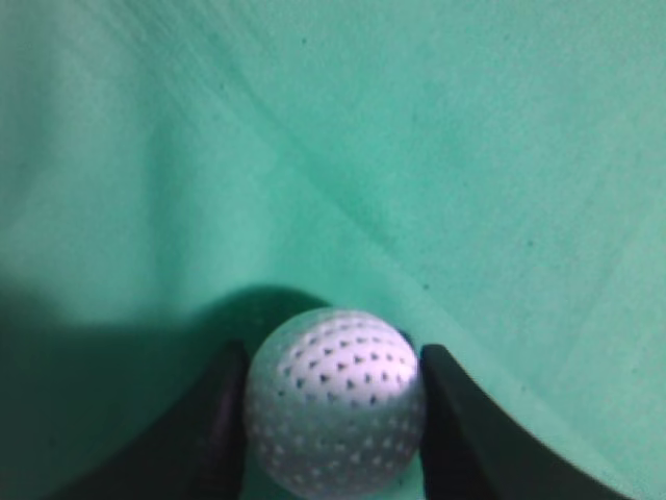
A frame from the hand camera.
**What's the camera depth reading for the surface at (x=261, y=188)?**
Approximately 143 mm

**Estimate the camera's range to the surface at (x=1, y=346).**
Approximately 147 mm

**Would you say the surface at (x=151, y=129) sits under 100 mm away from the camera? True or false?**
False

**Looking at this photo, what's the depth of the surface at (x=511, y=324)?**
Approximately 148 mm

